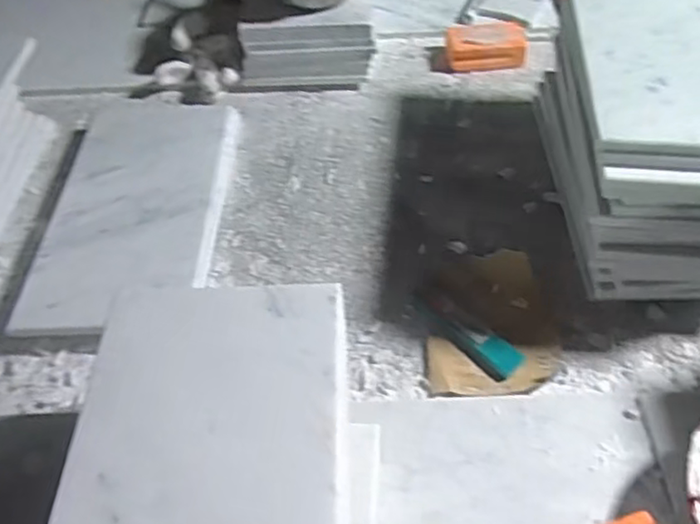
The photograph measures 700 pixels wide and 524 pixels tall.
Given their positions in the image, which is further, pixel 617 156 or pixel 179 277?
pixel 179 277

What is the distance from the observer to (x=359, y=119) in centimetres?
78.3

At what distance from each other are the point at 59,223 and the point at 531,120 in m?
0.519

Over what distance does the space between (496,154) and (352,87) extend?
0.690ft

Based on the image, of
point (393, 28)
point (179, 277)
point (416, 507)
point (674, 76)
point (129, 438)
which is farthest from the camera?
point (393, 28)

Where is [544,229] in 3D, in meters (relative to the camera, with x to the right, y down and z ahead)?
(0.191, -0.032, 0.646)

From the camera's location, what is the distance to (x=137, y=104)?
81.5 centimetres

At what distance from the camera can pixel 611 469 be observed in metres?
0.474

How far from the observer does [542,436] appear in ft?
1.623

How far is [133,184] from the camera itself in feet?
2.238

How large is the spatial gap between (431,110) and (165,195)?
32.9 cm

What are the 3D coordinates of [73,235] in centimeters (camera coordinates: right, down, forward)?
(-25.9, -2.5, 63.6)

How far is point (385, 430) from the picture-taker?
0.492 metres

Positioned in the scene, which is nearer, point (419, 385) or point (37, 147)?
point (419, 385)

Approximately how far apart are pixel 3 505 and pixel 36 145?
43.2cm

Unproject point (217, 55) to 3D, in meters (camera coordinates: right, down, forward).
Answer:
(-0.167, -0.261, 0.846)

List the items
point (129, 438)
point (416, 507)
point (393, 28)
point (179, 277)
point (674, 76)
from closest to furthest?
point (129, 438) → point (416, 507) → point (674, 76) → point (179, 277) → point (393, 28)

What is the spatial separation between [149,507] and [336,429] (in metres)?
0.107

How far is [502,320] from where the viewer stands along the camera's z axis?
570 mm

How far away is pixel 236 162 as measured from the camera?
742mm

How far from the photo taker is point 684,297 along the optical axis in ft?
1.832

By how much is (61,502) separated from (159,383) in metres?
0.082
